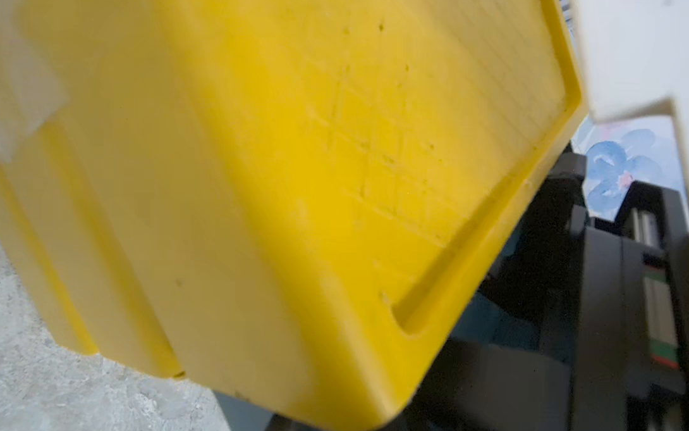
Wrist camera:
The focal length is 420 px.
**Give the 3D distance separating the spot at column 576, row 400 and the spot at column 401, row 27.**
3.0 in

**Find the distance between the spot at column 551, row 421 and the camera.**
3.4 in

**how far away is the spot at column 310, row 293 from the camera in this shot**
2.5 in

**Quick check: how far is the spot at column 320, row 172 from the spot at column 140, row 85?**
1.1 in

**So how far away from us is the spot at column 576, row 400 in this picture?**
3.4 in

**Tell me the distance from the viewpoint to the spot at column 140, row 85.**
2.3 in

